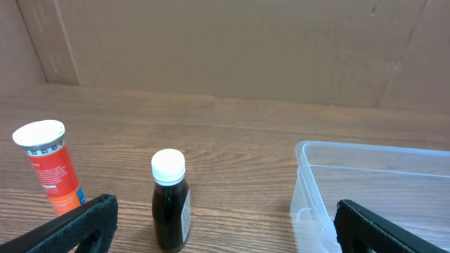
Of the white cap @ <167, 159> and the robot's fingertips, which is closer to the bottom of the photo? The robot's fingertips are closer to the bottom edge than the white cap @ <167, 159>.
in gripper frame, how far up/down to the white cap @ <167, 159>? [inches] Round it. The up/down move of the end effector in its own frame that lines it up with the white cap @ <167, 159> is 2 inches down.
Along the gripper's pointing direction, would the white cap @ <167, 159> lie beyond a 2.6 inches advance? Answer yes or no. Yes
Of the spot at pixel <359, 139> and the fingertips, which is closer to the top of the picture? The spot at pixel <359, 139> is nearer the top of the picture than the fingertips.
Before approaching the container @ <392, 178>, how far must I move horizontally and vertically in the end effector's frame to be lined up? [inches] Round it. Go 8 inches to the right and 4 inches down.
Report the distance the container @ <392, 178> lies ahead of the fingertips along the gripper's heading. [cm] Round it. About 16 centimeters, forward only.
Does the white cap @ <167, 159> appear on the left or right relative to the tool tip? The answer is left.
